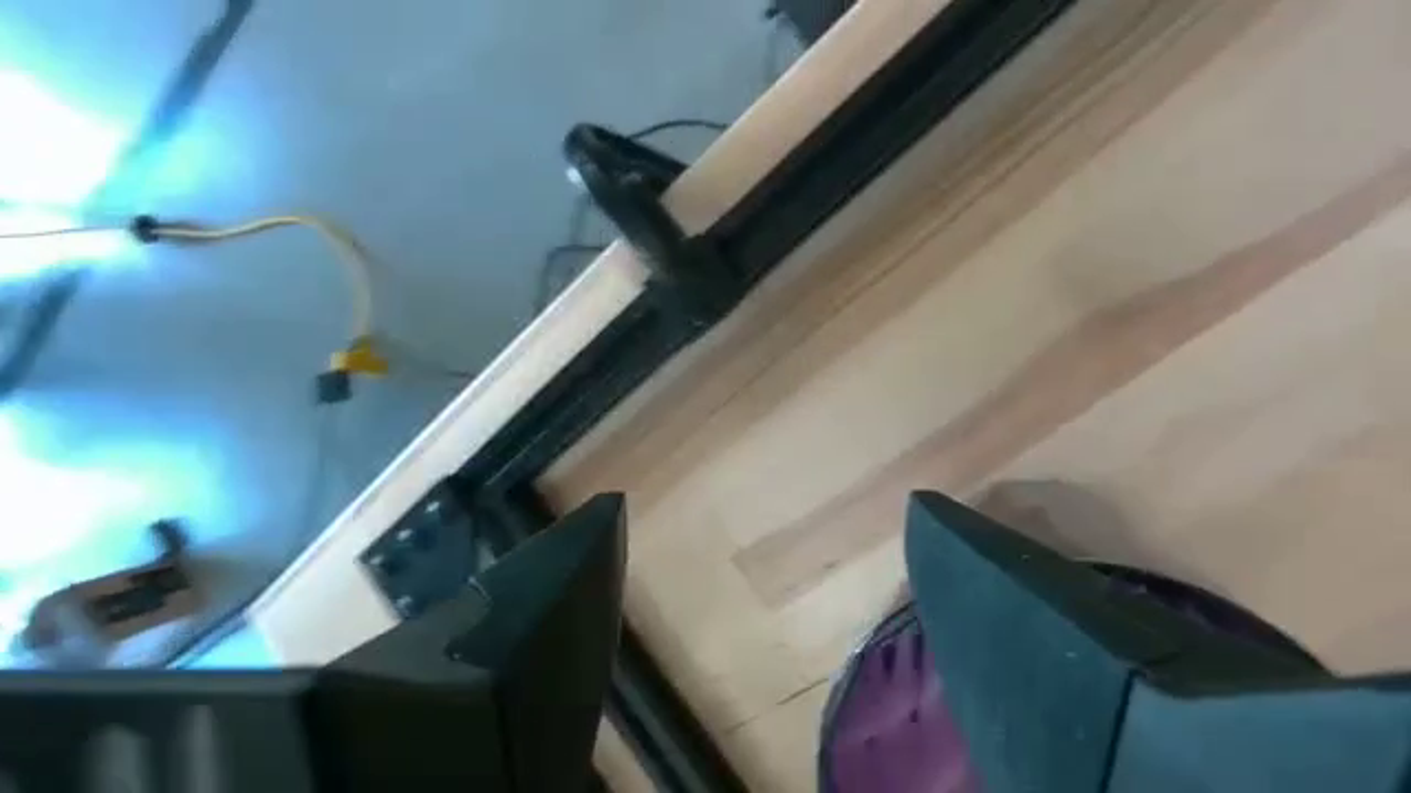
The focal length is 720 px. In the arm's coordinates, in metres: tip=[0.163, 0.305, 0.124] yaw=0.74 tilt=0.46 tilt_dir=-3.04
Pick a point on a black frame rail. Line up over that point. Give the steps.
Black frame rail: at (708, 265)
Where the gripper would land: (895, 431)
Error right in the image ≈ -0.057 m
Error up in the image ≈ 0.053 m
Image right, in the arm's axes = (cos(yaw), sin(yaw)) = (cos(0.74), sin(0.74)) = (0.738, 0.674)
Image up, in the arm's axes = (-sin(yaw), cos(yaw)) = (-0.674, 0.738)
Move = error right × image right + error up × image up = -0.057 × (0.738, 0.674) + 0.053 × (-0.674, 0.738) = (-0.078, 0.001) m
Target = tip + move = (0.163, 0.305) + (-0.078, 0.001) = (0.085, 0.306) m
Distance to move = √((-0.078)² + 0.001²) = 0.078 m
Already lined up (within 0.02 m)? 0.078 ≥ 0.02, so no
